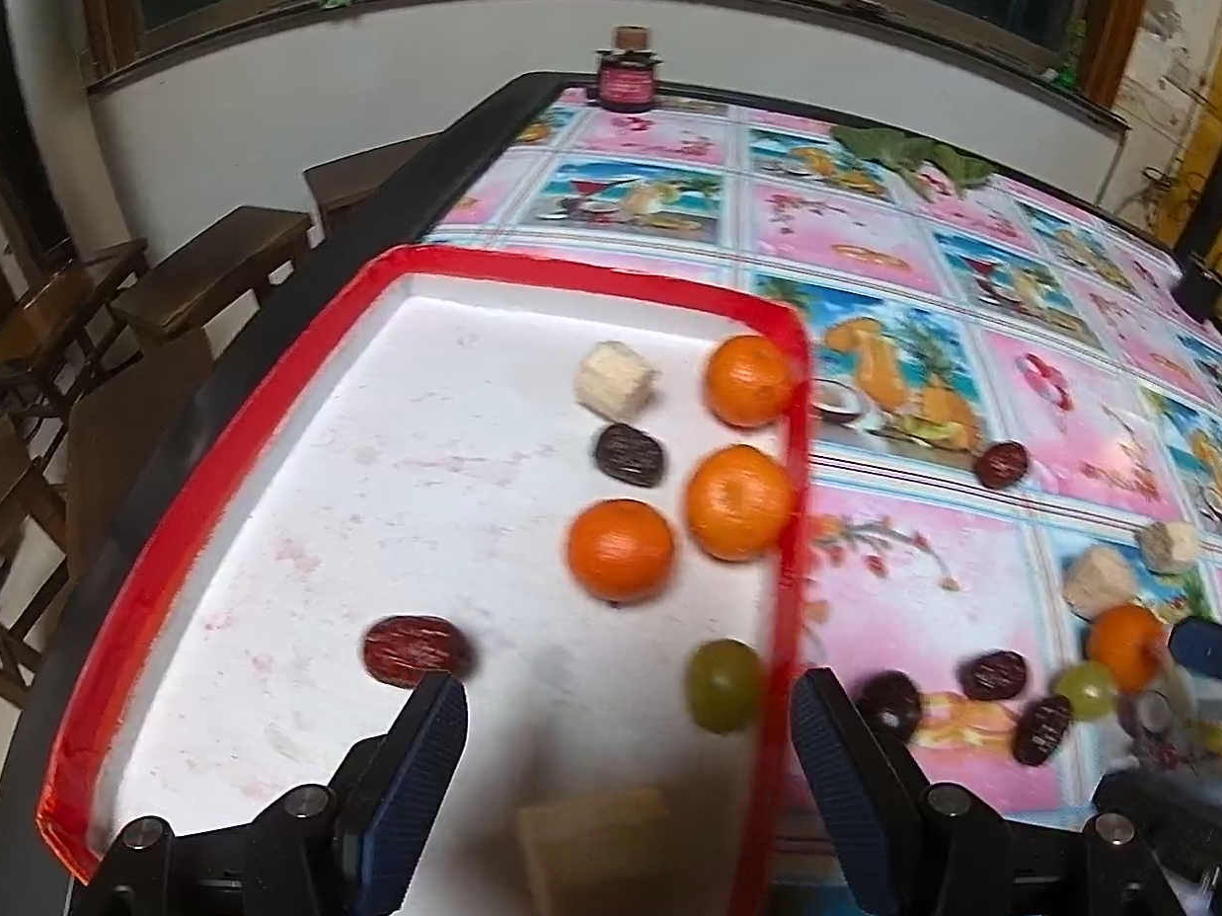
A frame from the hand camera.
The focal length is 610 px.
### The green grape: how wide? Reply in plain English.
To grasp the green grape, the gripper must open about 0.8in.

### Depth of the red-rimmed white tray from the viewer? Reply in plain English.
The estimated depth of the red-rimmed white tray from the camera is 7.0in.

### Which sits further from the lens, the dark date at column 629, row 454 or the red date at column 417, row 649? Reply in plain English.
Of the two, the red date at column 417, row 649 and the dark date at column 629, row 454, the farther is the dark date.

